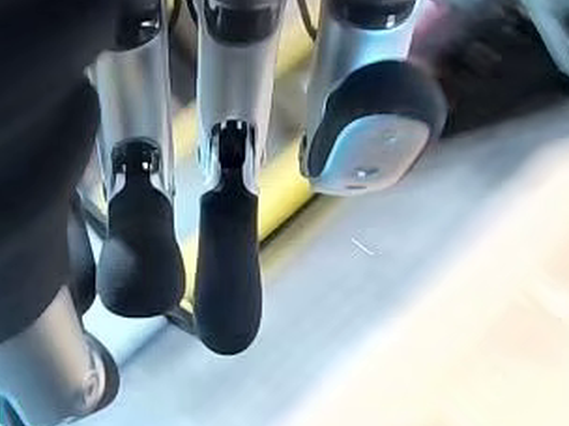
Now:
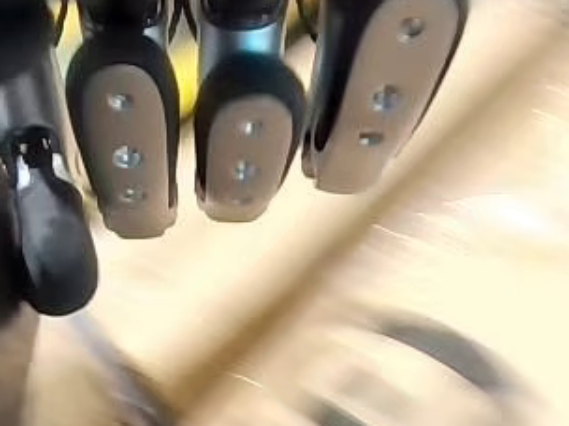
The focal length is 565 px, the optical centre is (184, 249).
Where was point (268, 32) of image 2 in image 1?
on the gripper
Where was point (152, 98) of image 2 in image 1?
moved
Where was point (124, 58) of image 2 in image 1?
moved
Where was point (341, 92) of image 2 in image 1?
on the gripper
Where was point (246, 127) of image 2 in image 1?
moved
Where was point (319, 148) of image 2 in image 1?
on the gripper
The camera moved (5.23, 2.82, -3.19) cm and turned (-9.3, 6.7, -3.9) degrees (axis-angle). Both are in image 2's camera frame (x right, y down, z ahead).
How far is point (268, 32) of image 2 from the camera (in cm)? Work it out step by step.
Match in image 1: it moves with the camera, so can't triangulate
Depth by eye ~ 8.5 cm
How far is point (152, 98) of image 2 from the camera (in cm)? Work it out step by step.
Match in image 1: it moved, so can't triangulate
Depth by eye ~ 8.4 cm
